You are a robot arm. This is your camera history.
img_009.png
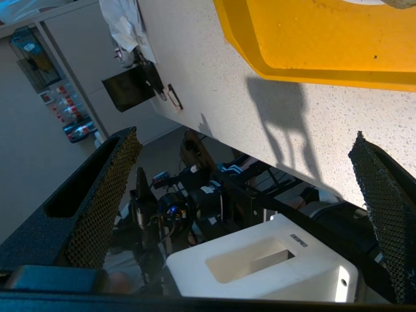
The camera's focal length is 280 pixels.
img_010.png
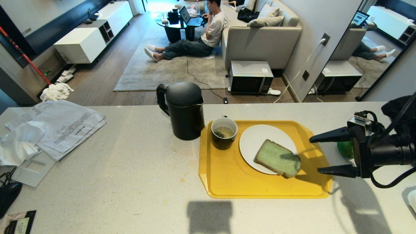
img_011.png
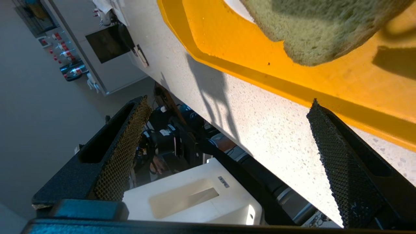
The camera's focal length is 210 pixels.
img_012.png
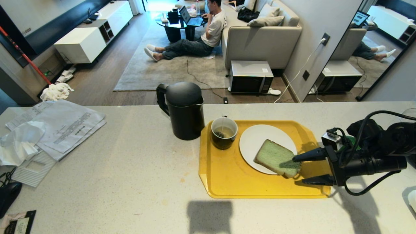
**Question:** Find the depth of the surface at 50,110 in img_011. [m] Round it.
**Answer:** about 2.00 metres

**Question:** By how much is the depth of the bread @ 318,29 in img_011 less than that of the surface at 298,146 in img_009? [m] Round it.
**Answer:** 0.31 metres

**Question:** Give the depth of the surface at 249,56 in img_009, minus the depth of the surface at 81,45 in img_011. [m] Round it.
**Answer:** -1.40 metres

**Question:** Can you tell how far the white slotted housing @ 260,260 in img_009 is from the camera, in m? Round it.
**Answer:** about 0.48 metres

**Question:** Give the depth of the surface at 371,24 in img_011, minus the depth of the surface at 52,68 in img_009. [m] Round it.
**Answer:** -1.91 metres

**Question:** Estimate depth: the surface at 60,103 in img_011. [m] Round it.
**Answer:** about 2.01 metres

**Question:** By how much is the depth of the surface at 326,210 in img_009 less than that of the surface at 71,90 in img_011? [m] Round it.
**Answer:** 1.42 metres

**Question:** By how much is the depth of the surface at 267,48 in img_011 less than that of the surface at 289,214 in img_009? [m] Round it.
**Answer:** 0.35 metres

